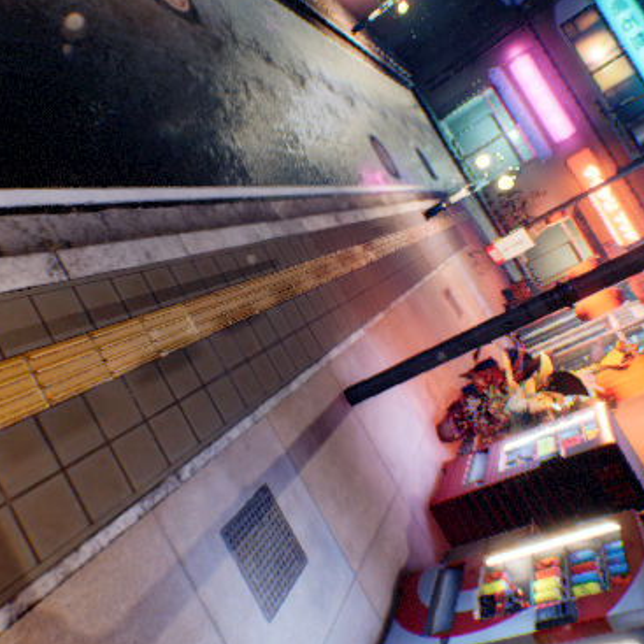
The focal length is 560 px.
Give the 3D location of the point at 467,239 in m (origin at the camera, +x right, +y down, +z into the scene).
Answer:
(4.60, -2.71, 18.12)

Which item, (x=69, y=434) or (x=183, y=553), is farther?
(x=183, y=553)

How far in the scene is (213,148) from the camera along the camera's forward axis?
6.71 metres

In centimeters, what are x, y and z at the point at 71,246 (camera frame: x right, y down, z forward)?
(-186, -57, 402)

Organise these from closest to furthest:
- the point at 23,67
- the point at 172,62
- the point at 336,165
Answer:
the point at 23,67 < the point at 172,62 < the point at 336,165

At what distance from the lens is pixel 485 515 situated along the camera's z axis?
624cm

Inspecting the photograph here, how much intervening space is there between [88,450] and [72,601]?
2.51ft

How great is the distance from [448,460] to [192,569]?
4614mm

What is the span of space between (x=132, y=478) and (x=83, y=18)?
4905mm

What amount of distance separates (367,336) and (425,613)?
352cm

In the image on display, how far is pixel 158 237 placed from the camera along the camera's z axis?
4.62 metres

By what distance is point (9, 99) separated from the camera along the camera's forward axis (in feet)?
13.7

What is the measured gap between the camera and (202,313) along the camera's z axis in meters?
4.66

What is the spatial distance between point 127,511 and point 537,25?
30.0 metres

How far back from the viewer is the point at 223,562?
3.67 meters

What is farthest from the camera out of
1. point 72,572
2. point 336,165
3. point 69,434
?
point 336,165

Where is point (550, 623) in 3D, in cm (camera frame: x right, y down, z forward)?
(143, 190, 379)

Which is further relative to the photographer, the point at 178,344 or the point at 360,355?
the point at 360,355

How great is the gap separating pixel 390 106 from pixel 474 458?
16.0 meters

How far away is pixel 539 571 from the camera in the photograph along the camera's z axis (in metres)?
4.57

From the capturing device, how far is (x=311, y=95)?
38.3 ft

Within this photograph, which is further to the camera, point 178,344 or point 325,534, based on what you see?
point 325,534

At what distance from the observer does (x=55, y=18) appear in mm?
5182
